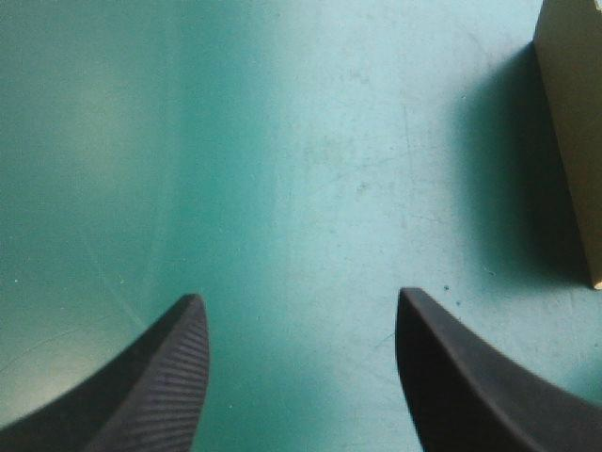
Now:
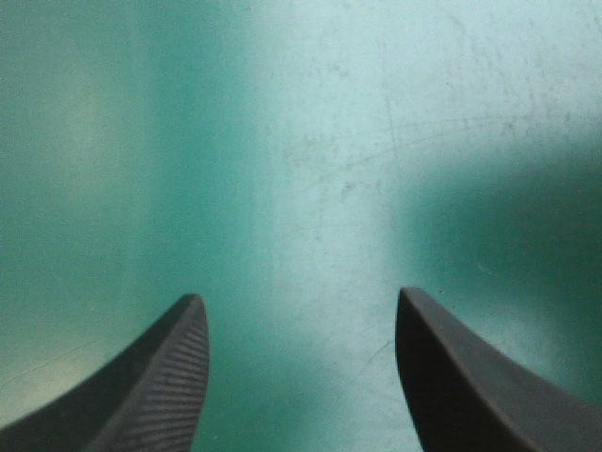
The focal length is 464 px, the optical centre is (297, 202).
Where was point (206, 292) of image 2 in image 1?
[225, 275]
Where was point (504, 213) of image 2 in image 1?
[510, 219]
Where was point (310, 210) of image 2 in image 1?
[327, 205]
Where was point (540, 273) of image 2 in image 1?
[542, 277]
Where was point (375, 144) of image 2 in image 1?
[391, 148]
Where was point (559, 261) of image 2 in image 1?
[560, 266]
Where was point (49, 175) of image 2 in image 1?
[85, 159]
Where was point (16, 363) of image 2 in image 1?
[45, 330]
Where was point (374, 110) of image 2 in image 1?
[392, 116]
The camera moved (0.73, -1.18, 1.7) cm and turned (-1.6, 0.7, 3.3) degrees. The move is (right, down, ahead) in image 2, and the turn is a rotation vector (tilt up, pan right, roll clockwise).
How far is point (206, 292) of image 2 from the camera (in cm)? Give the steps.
Same point in image 1: (225, 275)
Lens distortion: small
With the camera's turn undone = (225, 275) rotated by (1.6, -0.7, -3.3) degrees = (223, 266)
Parallax in y = 266 - 292 = -26 px
Pixels from centre = 266 - 202 = 64 px
Depth = (focal length × move down - pixels from centre × move ahead) / parallax = (464 × (-1.18) - 64 × 1.7) / (-26) = (-547.52 - 108.8) / (-26) = -656.32 / (-26) = 25.2 cm
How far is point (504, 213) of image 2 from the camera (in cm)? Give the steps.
Same point in image 1: (510, 219)
Lens distortion: small
With the camera's turn undone = (510, 219) rotated by (1.6, -0.7, -3.3) degrees = (503, 194)
Parallax in y = 194 - 213 = -19 px
Pixels from centre = 194 - 202 = -8 px
Depth = (focal length × move down - pixels from centre × move ahead) / parallax = (464 × (-1.18) - (-8) × 1.7) / (-19) = (-547.52 - (-13.6)) / (-19) = -533.92 / (-19) = 28.1 cm
